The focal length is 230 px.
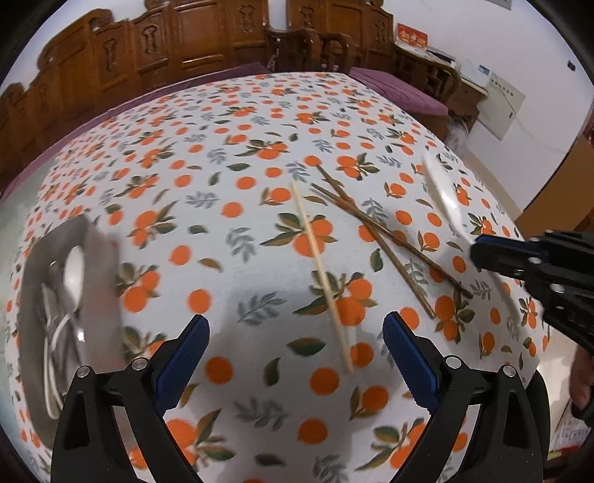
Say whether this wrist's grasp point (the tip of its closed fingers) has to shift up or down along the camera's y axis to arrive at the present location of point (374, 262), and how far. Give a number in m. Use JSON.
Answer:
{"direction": "up", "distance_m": 0.026}

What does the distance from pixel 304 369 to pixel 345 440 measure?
6.6 cm

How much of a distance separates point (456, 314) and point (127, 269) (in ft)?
1.04

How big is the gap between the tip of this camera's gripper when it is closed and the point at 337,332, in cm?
5.3

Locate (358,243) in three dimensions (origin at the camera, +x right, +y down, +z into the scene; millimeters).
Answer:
(57, -9, 207)

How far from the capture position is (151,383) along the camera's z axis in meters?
0.06

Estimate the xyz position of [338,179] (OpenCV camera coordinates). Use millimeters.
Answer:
(48, -84, 250)

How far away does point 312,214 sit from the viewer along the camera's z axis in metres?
0.22

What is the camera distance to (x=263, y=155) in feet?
0.87

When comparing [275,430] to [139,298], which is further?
[139,298]

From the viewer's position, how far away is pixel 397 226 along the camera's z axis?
0.726ft

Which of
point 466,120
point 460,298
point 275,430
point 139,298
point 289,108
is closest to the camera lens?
point 275,430

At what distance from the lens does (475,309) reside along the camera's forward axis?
0.18m

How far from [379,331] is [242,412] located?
0.12 metres

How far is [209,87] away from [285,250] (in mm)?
483

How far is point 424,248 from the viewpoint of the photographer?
0.690 ft

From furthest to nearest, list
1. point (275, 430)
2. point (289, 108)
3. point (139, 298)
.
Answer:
1. point (289, 108)
2. point (139, 298)
3. point (275, 430)

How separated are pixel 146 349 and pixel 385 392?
191 millimetres

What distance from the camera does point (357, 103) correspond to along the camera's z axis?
38.8 centimetres

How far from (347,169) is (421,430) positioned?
0.28 metres

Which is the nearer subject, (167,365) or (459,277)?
(167,365)

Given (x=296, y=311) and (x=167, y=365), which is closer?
(x=167, y=365)

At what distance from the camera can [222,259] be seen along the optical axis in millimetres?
189

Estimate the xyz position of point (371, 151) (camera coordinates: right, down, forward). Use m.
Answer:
(0.106, -0.143, 0.289)

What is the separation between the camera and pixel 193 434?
0.11m

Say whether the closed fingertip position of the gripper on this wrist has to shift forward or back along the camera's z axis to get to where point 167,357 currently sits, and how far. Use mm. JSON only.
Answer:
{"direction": "back", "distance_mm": 57}

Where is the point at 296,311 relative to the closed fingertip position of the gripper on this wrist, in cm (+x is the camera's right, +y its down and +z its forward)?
(0.0, 1.0, 4.1)
